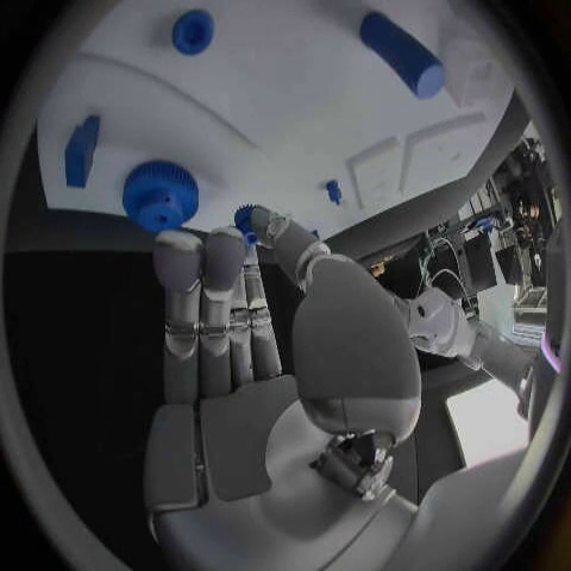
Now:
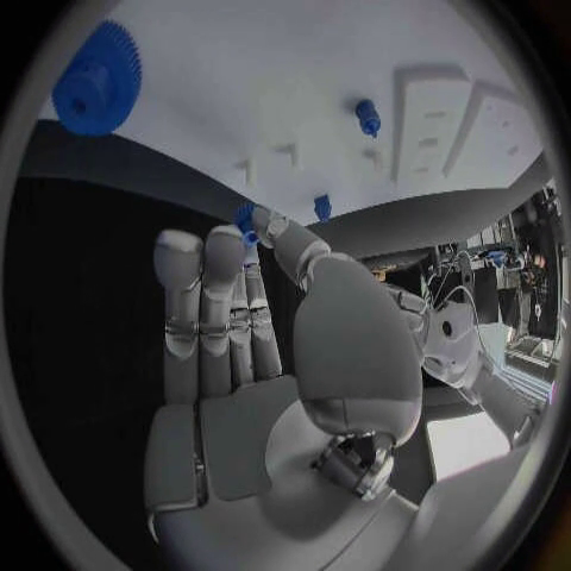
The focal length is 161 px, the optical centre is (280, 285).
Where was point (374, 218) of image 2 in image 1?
[355, 232]
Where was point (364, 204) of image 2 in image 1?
[344, 227]
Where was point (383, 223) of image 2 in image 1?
[364, 233]
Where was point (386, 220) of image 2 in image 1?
[366, 231]
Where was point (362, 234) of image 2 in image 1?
[349, 245]
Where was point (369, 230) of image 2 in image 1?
[354, 240]
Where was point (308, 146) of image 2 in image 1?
[297, 211]
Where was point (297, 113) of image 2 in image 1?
[288, 198]
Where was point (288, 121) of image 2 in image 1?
[283, 203]
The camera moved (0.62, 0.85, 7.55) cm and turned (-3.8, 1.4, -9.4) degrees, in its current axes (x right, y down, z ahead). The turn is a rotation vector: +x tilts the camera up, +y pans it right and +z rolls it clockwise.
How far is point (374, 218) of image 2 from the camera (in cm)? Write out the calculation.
In image 1: (355, 232)
Lens distortion: too large to triangulate
Depth: about 25.2 cm
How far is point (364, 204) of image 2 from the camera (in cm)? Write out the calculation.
In image 1: (344, 227)
Lens distortion: too large to triangulate
Depth: about 20.2 cm
